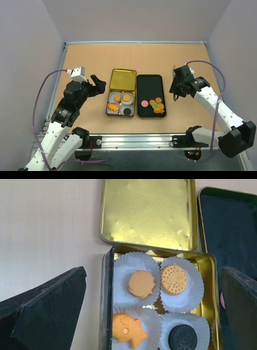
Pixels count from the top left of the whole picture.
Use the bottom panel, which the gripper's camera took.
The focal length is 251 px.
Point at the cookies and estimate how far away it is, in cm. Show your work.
Pixel: (174, 279)
Edge pixels: (174, 264), (174, 295)
Apparent span = 295 − 264 = 31 px
Actual span ≈ 4.9 cm
Depth = focal length × actual span / apparent span = 251 × 4.9 / 31 = 39.7 cm
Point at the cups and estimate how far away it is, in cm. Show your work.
Pixel: (121, 274)
Edge pixels: (136, 252), (136, 306)
Apparent span = 306 − 252 = 54 px
Actual span ≈ 7.9 cm
Depth = focal length × actual span / apparent span = 251 × 7.9 / 54 = 36.7 cm
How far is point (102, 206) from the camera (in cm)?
39.4
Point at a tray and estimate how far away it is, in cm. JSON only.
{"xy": [235, 231], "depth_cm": 51.0}
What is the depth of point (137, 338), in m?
0.350
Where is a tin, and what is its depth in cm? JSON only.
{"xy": [214, 298], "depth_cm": 39.9}
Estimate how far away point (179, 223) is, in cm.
45.5
